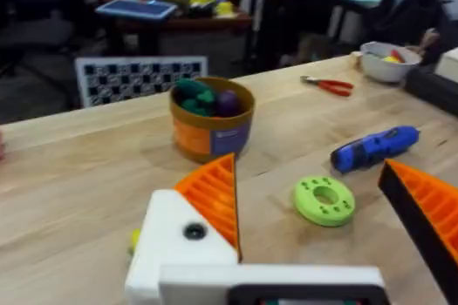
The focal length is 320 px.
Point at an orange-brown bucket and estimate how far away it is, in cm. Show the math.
Pixel: (211, 138)
Opposite edges: (174, 119), (251, 119)
Span in the image = 251 - 174 = 77 px
Actual span: about 12.1 cm
Distance = focal length * actual span / span in the image = 320 * 12.1 / 77 = 50.3 cm
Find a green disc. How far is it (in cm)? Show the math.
Pixel: (325, 203)
Opposite edges: (295, 201), (353, 201)
Span in the image = 353 - 295 = 58 px
Actual span: about 8.7 cm
Distance = focal length * actual span / span in the image = 320 * 8.7 / 58 = 48.0 cm
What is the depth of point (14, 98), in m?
2.250
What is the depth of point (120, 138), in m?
0.561
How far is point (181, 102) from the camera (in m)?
0.533
